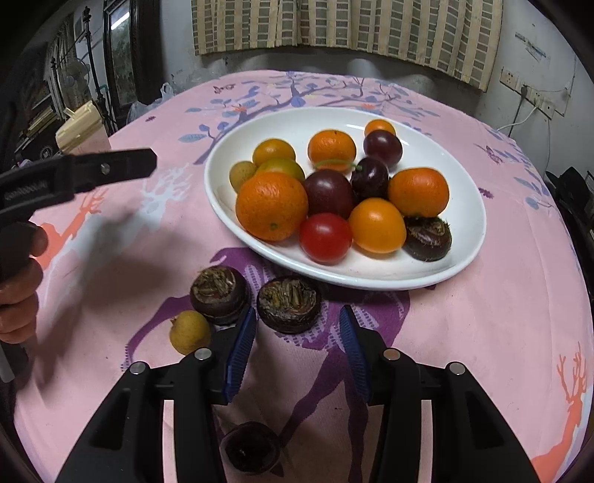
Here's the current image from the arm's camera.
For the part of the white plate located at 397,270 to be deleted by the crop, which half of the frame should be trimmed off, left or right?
right

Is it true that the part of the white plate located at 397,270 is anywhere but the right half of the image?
no

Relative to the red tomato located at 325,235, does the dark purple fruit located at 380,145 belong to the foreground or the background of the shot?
the background

